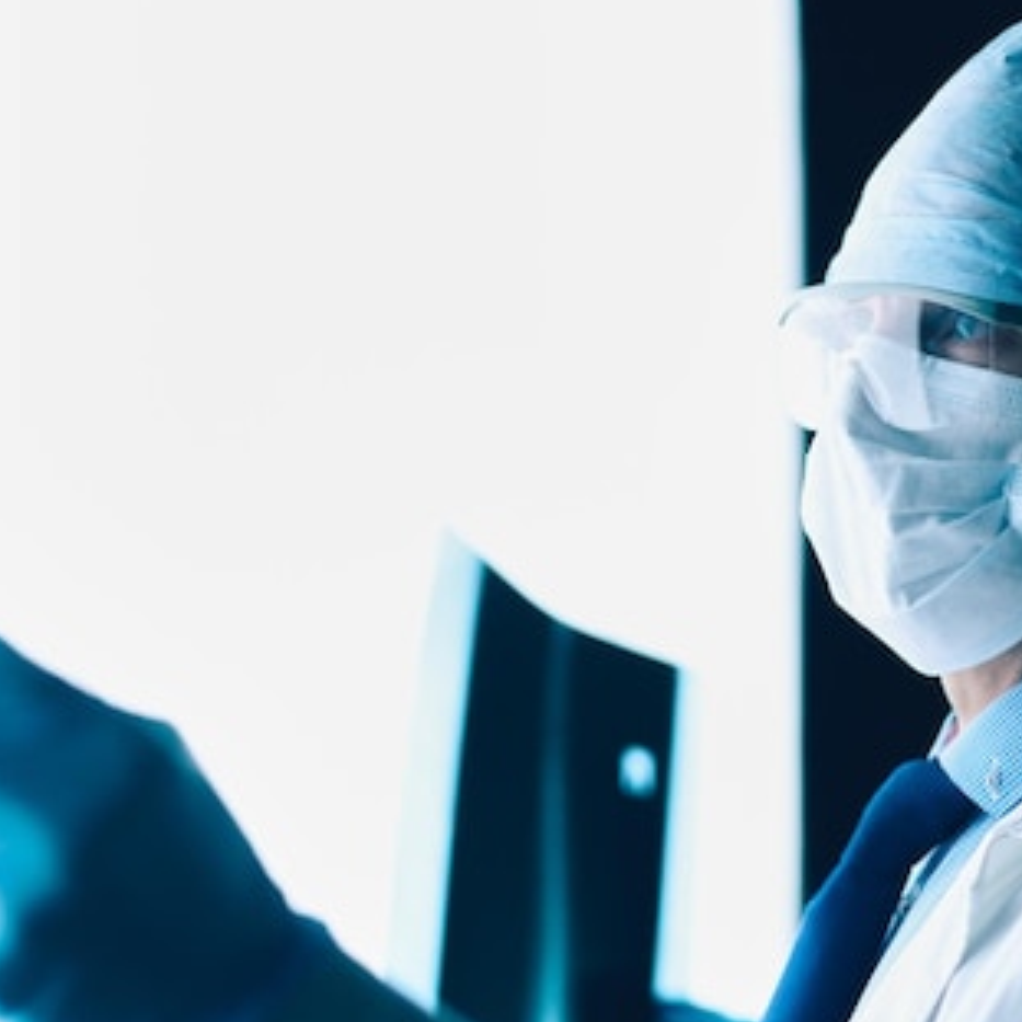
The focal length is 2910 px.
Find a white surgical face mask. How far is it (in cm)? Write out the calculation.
Position in the image: (944, 511)
Endpoints: (862, 340), (994, 655)
Span in the image = √((994 - 862)² + (655 - 340)²) = 342 px
Actual span ≈ 13.4 cm
Depth = focal length × actual span / span in the image = 2910 × 13.4 / 342 = 114.0 cm
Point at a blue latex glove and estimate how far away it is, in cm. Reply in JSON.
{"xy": [73, 869], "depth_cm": 78.7}
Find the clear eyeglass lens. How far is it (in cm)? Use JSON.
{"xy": [908, 336], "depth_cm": 113.2}
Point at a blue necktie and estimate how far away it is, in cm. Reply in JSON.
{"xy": [836, 961], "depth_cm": 117.0}
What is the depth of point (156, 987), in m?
0.798
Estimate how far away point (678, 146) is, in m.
1.533
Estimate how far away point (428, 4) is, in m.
1.283
